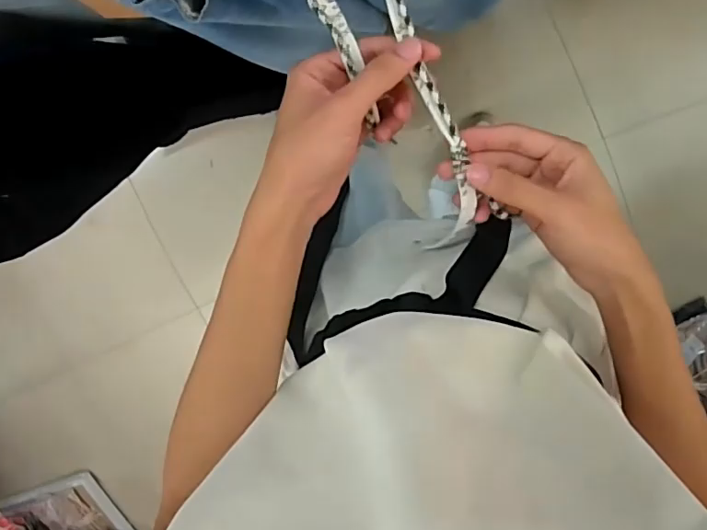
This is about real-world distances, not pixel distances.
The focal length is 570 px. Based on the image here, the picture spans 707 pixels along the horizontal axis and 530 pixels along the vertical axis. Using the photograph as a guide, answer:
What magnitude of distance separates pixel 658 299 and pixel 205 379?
1.043 ft

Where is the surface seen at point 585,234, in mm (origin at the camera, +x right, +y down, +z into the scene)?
(151, -22, 346)

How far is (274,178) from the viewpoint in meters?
0.342

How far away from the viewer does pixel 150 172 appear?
4.991ft

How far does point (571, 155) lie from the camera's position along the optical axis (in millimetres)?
348

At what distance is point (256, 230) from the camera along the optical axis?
0.351 meters

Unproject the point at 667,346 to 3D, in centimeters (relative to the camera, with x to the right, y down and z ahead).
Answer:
(22.3, 5.4, 35.2)

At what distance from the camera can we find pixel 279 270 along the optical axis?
36.8cm

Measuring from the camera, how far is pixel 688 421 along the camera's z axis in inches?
13.86

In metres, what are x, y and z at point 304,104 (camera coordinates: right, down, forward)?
(-0.030, -0.100, 0.339)

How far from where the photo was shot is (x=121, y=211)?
158.5 centimetres

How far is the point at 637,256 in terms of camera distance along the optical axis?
1.141ft

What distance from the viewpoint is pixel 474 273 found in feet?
1.343
